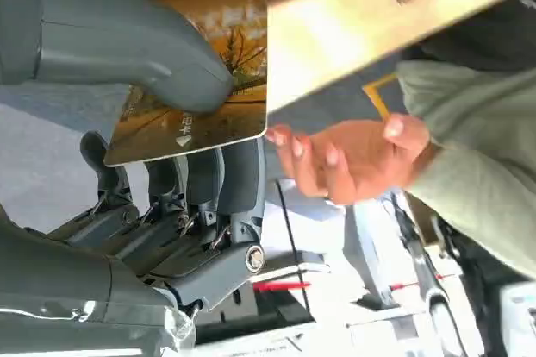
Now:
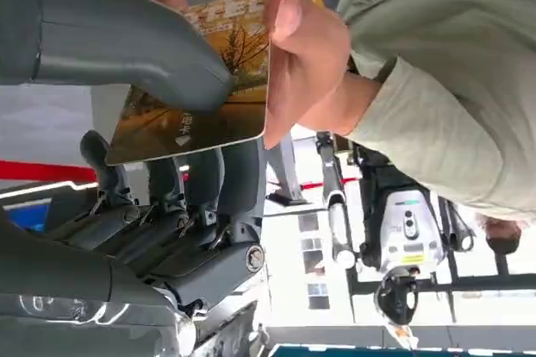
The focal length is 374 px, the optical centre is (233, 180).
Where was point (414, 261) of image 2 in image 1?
out of view
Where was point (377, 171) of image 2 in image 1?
[480, 264]
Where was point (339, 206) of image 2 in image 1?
[441, 307]
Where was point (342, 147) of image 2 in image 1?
[430, 239]
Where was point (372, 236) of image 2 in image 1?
[493, 343]
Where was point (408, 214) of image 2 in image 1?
[532, 312]
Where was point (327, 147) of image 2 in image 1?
[414, 241]
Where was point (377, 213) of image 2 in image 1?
[491, 313]
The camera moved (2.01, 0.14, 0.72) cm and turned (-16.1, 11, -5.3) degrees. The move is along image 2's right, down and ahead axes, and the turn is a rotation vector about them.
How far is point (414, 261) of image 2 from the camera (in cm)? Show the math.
Match in image 1: out of view, so can't triangulate
Depth ≈ 169.4 cm
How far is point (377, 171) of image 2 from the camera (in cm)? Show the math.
Match in image 1: (480, 264)
Lens distortion: small
Corrected for the turn = (480, 264) rotated by (16.1, -11, 5.3) degrees = (379, 171)
Parallax in x = 379 - 377 = 2 px, too small to triangulate
Depth ≈ 180.5 cm
